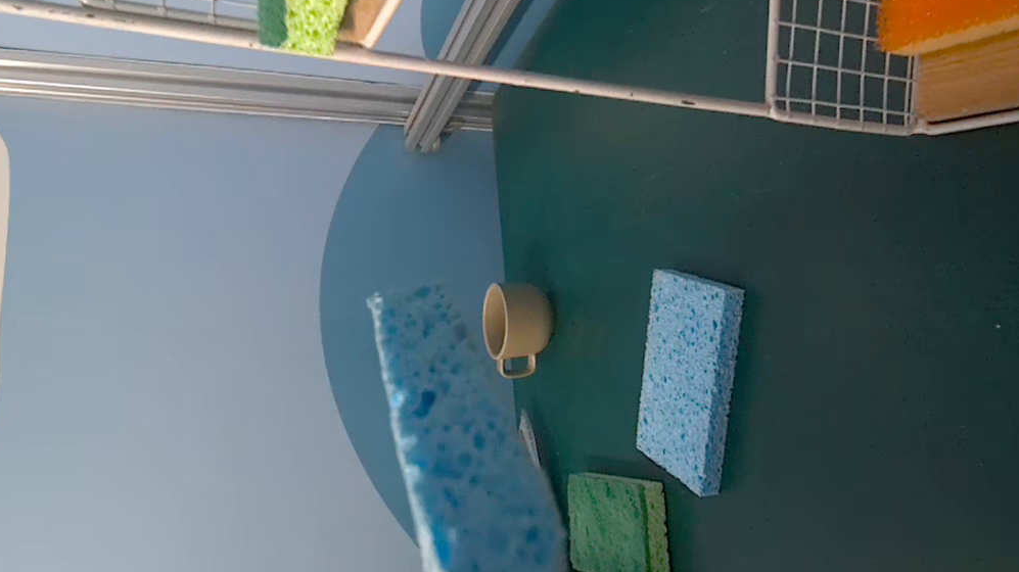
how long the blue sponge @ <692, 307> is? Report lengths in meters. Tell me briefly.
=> 0.119m, roughly.
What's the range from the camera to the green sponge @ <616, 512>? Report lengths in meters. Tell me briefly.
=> It's about 0.498m away.
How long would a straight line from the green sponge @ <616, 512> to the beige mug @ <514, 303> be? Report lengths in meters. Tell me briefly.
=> My estimate is 0.207m.
